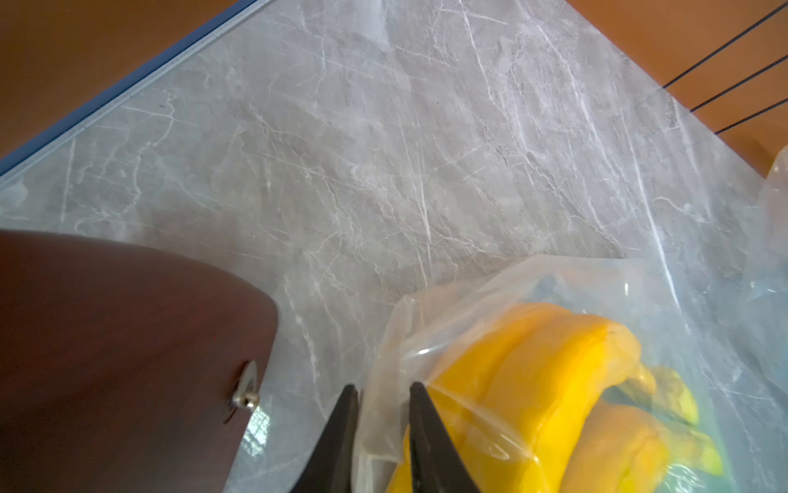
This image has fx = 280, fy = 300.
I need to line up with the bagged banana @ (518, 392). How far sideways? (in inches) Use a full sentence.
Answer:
The TCP must translate sideways to align with the bagged banana @ (518, 392), by 2.1 in to the right.
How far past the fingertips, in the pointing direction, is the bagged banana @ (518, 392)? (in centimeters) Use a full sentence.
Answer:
In the pointing direction, the distance still to close between the jaws and the bagged banana @ (518, 392) is 1.0 cm.
